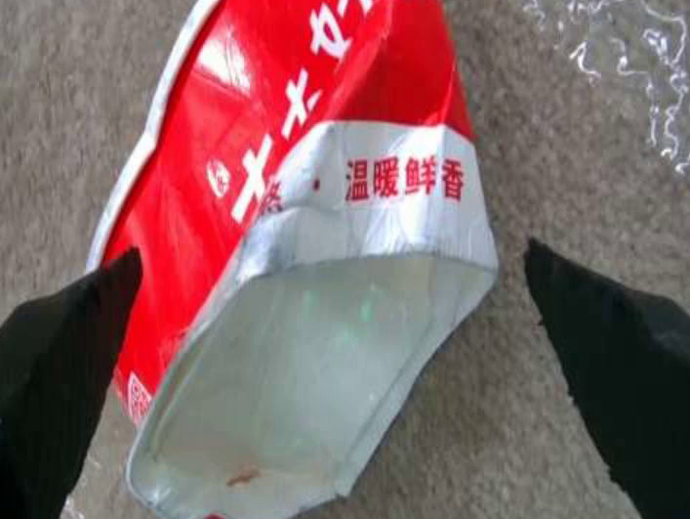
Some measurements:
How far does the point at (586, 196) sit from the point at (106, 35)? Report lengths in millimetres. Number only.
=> 178
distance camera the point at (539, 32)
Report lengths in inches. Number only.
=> 5.6
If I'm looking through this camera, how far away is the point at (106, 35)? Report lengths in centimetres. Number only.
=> 18.4
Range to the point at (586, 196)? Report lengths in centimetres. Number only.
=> 14.2
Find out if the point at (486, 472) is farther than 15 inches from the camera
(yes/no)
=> No.
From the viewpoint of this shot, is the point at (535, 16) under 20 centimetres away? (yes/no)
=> Yes.
